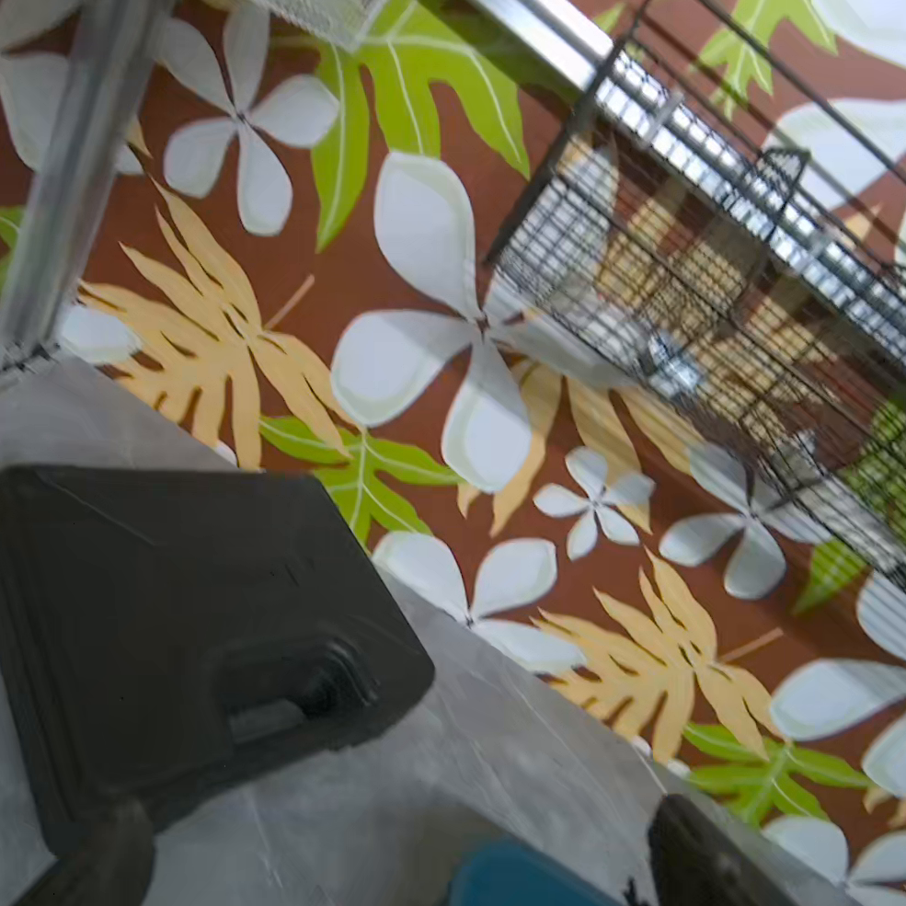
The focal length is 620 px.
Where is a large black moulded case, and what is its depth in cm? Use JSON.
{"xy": [171, 628], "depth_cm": 31.5}
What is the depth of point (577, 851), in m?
0.466
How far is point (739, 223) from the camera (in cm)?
41.0
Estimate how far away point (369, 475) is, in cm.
56.8
